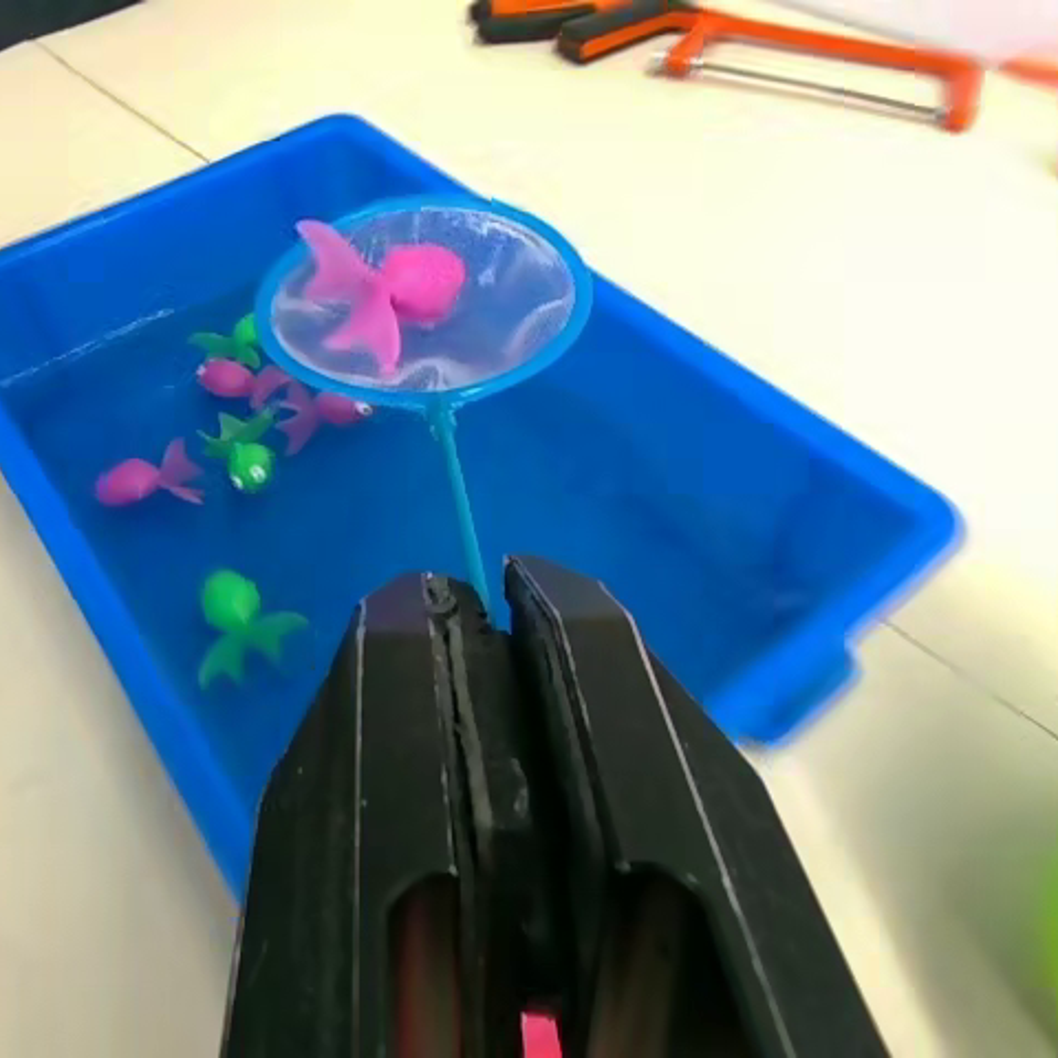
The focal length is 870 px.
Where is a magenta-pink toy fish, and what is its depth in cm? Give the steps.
Location: (417, 281)
Endpoints: (306, 290), (444, 317)
Size in the image = √((444 - 306)² + (317 - 290)²) = 141 px
True size ≈ 3.2 cm
Depth = focal length × true size / size in the image = 870 × 3.2 / 141 = 19.7 cm
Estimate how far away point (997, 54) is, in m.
0.467
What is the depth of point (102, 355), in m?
0.336
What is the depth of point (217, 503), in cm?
28.9
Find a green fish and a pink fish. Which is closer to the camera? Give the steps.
Green fish: pixel (247, 629), depth ≈ 25.4 cm
Pink fish: pixel (135, 479), depth ≈ 29.3 cm
Depths: 25.4 < 29.3
Answer: green fish
